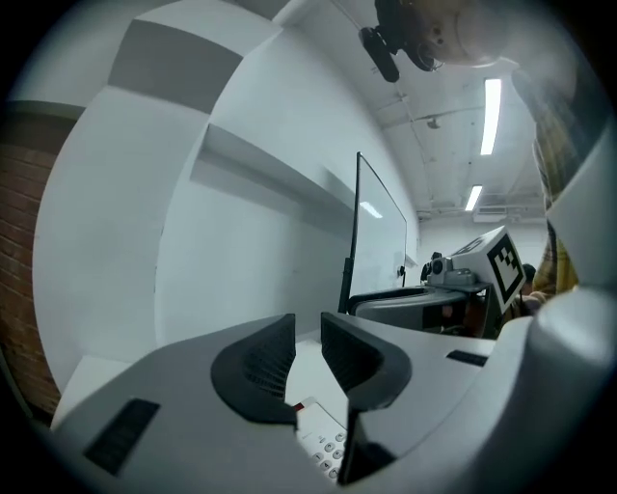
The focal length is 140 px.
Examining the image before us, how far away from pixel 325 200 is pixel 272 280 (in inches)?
20.16

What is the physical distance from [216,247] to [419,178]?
3101mm

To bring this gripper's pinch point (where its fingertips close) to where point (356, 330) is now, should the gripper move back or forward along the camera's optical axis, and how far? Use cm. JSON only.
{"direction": "back", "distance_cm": 3.8}

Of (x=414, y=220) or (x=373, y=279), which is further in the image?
(x=414, y=220)

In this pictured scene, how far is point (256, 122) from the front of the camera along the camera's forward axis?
42.6cm

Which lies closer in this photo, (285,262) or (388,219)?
(285,262)

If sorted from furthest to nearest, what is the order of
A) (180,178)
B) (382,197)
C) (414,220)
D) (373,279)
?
(414,220) → (382,197) → (373,279) → (180,178)

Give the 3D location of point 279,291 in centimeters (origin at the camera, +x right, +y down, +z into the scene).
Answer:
(-14.4, 23.2, 69.0)

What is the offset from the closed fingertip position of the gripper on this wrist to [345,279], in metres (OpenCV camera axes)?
(0.139, 0.083, 0.447)

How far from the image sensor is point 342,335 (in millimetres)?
77

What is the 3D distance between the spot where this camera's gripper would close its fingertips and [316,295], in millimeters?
802

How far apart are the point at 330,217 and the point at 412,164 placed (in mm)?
2114

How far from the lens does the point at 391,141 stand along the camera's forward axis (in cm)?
157.8

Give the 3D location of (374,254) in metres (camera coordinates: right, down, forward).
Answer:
(0.355, 0.051, 0.740)

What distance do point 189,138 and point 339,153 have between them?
774mm

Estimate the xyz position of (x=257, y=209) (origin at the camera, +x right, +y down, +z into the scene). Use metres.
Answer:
(-0.222, -0.154, 0.612)

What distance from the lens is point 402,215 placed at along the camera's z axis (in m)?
1.243

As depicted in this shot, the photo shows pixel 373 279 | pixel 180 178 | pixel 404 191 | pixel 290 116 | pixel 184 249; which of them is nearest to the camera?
pixel 180 178

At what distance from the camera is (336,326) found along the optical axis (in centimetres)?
8.3

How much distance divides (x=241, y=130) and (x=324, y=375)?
32.62 inches

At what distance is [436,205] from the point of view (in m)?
2.693

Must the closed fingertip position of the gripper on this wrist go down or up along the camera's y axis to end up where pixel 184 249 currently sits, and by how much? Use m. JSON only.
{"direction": "up", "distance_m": 0.037}

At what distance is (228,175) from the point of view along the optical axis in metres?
0.518

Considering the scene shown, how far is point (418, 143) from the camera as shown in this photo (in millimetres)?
1448

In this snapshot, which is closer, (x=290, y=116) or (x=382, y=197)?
(x=290, y=116)

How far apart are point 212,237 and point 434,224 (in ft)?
15.392

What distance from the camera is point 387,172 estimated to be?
1459 mm
